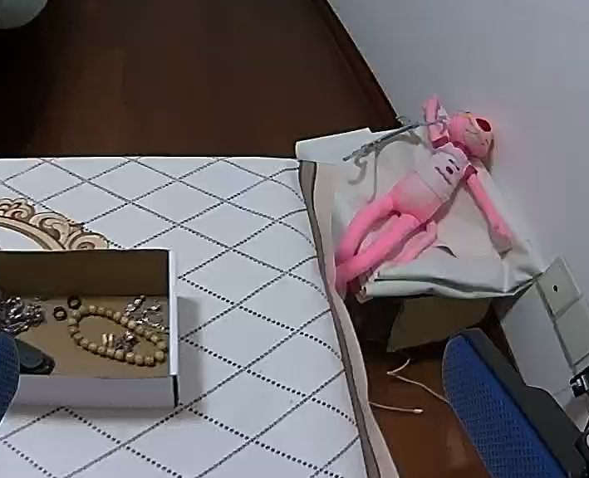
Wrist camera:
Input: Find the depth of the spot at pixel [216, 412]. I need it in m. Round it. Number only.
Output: 0.41
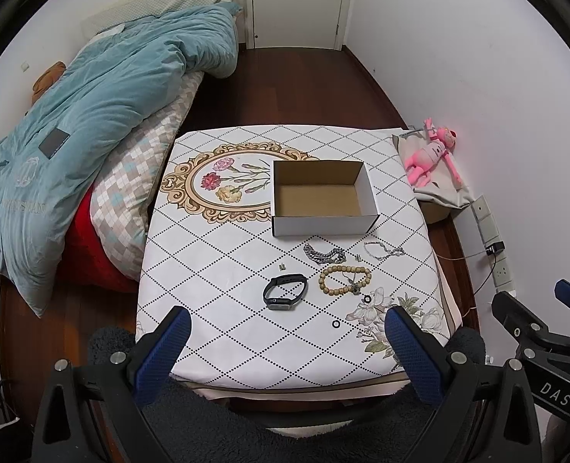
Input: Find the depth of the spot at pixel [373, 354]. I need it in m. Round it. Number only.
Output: 0.33
